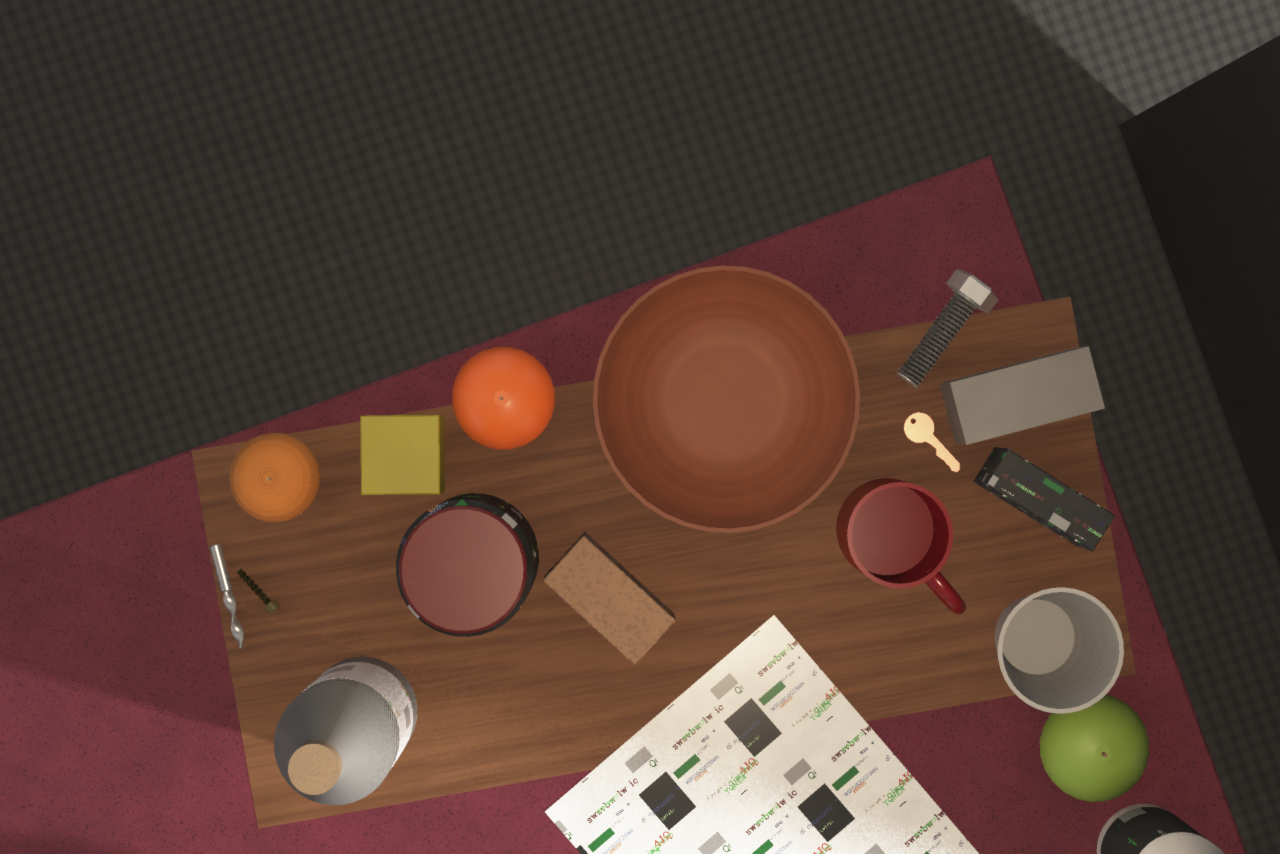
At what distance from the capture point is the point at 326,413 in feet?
6.224

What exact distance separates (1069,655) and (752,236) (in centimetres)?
75.1

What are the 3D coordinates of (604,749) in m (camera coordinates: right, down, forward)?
(-0.025, 0.224, 1.900)

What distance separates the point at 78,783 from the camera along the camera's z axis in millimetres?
1898

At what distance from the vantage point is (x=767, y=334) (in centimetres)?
189.1

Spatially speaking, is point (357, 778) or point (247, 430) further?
point (247, 430)

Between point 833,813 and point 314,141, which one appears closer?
point 833,813

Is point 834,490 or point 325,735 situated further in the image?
point 834,490

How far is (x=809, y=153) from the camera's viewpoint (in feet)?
8.333

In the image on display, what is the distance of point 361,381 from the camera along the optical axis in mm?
2539

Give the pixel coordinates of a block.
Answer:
(1022, 395)

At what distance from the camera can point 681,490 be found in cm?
188.3

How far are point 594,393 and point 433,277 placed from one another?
2.331 feet

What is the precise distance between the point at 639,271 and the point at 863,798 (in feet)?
2.530

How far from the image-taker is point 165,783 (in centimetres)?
189.9

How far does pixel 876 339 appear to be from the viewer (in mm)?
1899

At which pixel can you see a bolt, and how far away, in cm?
(947,324), 187.8 cm

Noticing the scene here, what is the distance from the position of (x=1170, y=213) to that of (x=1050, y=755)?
763 mm

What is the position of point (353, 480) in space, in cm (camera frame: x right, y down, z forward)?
(-19.9, 3.7, 189.7)
